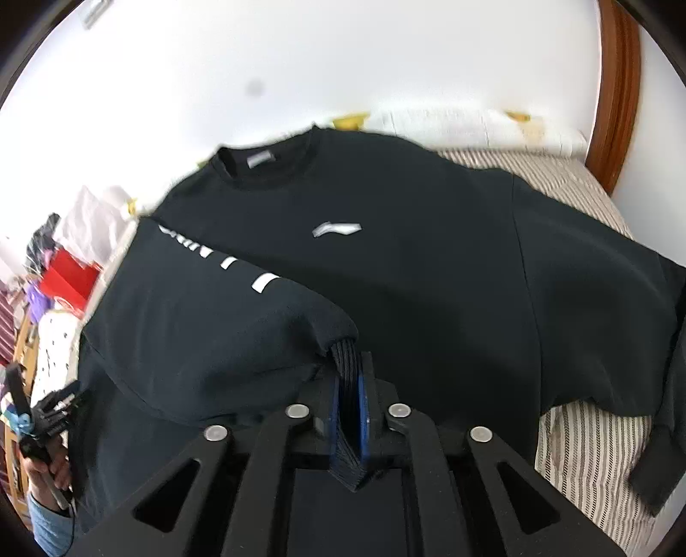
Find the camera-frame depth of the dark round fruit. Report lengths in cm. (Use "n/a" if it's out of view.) n/a
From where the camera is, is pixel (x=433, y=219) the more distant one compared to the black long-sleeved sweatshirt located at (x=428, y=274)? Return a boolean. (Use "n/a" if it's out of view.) true
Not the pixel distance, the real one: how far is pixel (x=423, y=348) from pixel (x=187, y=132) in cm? 50.4 cm
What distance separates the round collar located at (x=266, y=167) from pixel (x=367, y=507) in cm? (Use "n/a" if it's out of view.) 38.1 cm
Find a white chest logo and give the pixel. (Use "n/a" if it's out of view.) (x=336, y=228)
